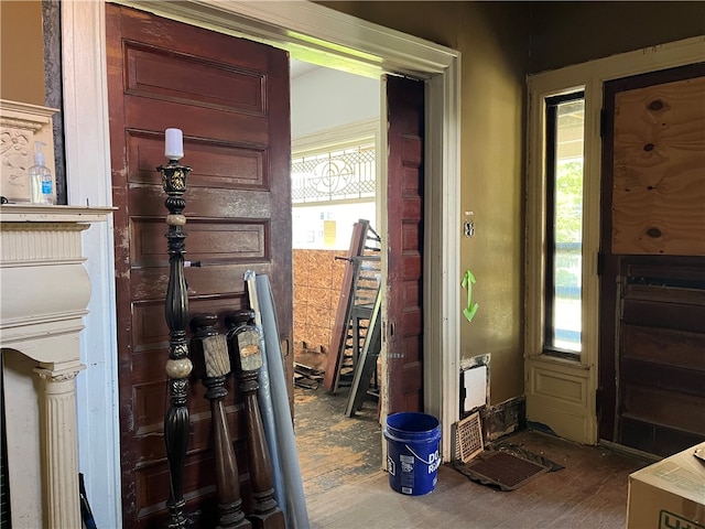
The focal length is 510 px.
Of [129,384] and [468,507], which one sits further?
[468,507]

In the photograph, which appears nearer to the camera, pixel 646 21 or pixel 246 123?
pixel 246 123

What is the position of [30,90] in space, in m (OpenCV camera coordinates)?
(-0.98, -0.53, 1.54)

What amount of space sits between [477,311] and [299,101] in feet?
9.28

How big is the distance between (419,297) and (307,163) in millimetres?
2520

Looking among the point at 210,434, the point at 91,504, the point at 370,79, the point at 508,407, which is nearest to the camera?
the point at 91,504

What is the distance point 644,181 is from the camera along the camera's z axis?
110 inches

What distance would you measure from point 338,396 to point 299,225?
6.05 feet

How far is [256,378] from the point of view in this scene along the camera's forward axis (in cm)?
210

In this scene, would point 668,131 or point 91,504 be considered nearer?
point 91,504

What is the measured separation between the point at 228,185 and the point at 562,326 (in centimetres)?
232

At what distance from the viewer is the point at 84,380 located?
1.68 meters

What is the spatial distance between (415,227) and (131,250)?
5.10 ft

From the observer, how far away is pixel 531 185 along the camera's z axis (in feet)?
10.7

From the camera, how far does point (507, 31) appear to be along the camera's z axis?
10.2ft

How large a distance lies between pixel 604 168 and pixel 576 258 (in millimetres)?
567

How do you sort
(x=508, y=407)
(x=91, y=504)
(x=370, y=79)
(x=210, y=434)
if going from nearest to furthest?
(x=91, y=504)
(x=210, y=434)
(x=508, y=407)
(x=370, y=79)

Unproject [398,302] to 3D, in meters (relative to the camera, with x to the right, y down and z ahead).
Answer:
(0.25, 0.21, 2.79)

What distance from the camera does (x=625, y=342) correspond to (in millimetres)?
2922

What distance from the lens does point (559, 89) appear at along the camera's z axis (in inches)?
123

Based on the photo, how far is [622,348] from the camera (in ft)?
9.62

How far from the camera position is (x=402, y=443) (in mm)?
2541

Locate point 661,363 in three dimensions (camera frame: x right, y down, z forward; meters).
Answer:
(1.69, 0.54, 2.78)
